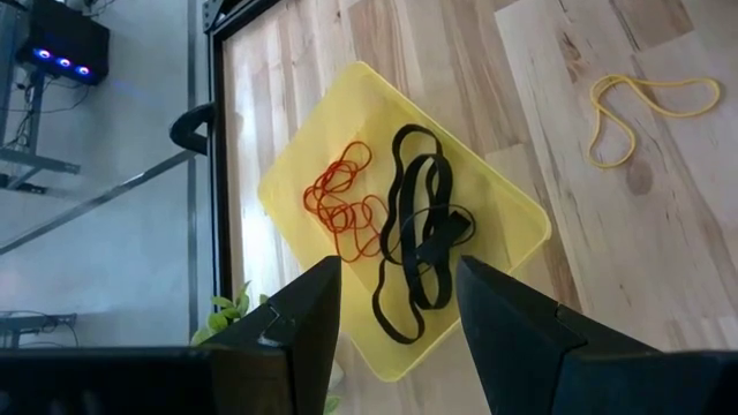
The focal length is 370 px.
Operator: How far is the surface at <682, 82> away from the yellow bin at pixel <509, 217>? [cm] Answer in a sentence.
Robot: The yellow bin at pixel <509, 217> lies at a distance from the surface at <682, 82> of about 16.3cm.
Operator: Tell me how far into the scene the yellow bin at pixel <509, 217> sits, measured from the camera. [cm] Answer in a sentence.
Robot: From where the picture was taken, the yellow bin at pixel <509, 217> is about 33.5cm away.
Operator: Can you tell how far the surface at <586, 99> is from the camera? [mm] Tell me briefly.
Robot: The surface at <586, 99> lies at roughly 315mm from the camera.
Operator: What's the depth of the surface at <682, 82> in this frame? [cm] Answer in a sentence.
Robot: The range from the camera to the surface at <682, 82> is 28.2cm.
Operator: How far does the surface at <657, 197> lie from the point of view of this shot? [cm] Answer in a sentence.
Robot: The distance between the lens and the surface at <657, 197> is 27.9cm.
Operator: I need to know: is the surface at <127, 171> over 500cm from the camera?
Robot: no
